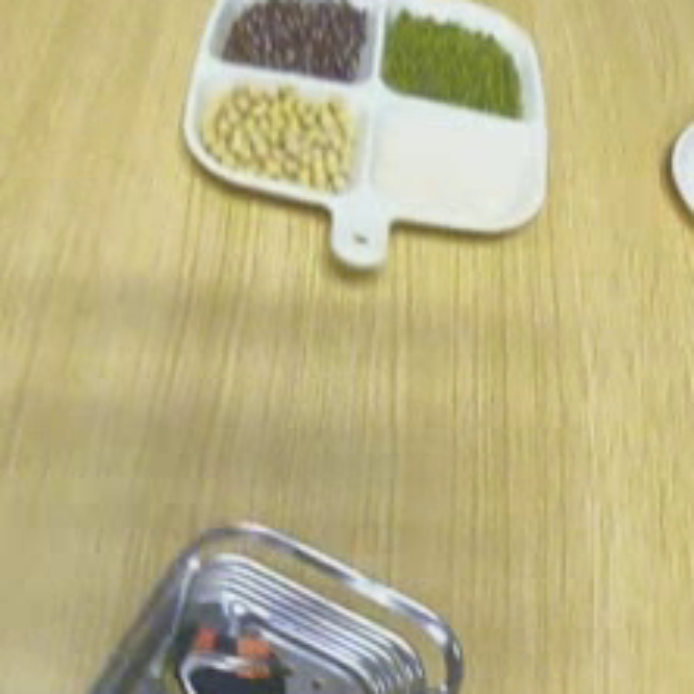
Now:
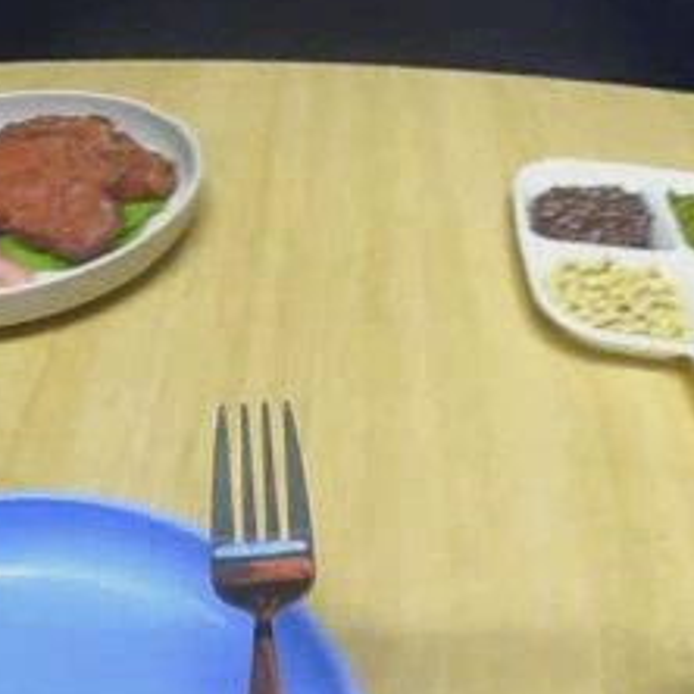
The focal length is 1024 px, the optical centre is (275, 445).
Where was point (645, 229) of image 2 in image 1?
[349, 56]
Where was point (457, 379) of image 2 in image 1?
[83, 212]
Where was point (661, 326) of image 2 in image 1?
[312, 169]
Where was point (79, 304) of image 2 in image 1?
out of view
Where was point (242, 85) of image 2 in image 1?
out of view
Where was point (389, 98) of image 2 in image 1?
out of view
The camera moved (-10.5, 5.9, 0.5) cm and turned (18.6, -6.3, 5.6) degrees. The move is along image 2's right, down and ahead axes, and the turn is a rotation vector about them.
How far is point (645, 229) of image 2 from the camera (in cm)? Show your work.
Match in image 1: (349, 56)
Lens distortion: too large to triangulate
Depth by eye ≈ 44.6 cm
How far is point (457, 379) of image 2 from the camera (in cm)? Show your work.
Match in image 1: (83, 212)
Lens distortion: too large to triangulate
Depth by eye ≈ 39.3 cm
